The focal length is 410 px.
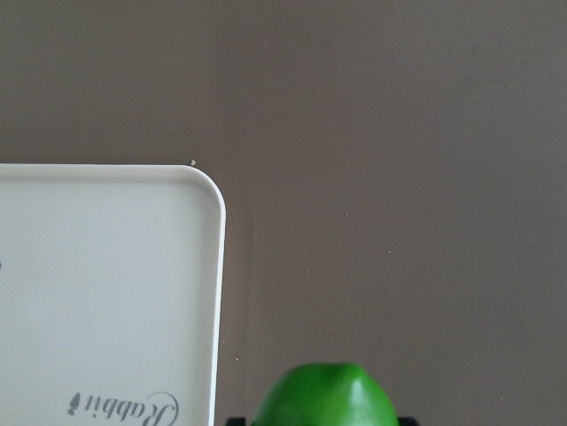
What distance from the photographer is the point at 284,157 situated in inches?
11.13

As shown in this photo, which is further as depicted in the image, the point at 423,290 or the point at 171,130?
the point at 171,130

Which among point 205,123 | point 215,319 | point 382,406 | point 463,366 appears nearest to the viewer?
point 382,406

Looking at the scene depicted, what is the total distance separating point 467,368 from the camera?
0.25 meters

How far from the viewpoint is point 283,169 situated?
11.12 inches

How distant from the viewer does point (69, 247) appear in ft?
1.02

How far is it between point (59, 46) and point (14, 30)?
50mm

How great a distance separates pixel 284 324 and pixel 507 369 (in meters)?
0.14

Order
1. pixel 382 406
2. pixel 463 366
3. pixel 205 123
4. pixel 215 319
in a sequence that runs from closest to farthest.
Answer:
pixel 382 406 < pixel 463 366 < pixel 215 319 < pixel 205 123

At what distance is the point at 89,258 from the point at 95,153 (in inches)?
3.18

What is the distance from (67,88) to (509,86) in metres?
0.32

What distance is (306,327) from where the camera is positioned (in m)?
0.27

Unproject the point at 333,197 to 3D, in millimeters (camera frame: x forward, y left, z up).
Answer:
(273, -33, 9)

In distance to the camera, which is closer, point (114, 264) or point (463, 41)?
point (463, 41)

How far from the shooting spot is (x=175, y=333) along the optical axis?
0.942ft

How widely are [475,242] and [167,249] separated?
0.21 meters

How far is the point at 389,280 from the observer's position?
26.2 centimetres

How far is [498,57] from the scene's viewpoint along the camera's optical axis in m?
0.26

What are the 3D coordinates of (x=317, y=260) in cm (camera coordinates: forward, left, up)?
(27.2, -2.2, -3.2)

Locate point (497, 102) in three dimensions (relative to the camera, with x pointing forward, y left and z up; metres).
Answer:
(0.256, -0.133, 0.068)

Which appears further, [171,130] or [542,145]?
[171,130]

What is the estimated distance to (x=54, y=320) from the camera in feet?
1.01

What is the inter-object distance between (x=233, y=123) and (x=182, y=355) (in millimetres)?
166
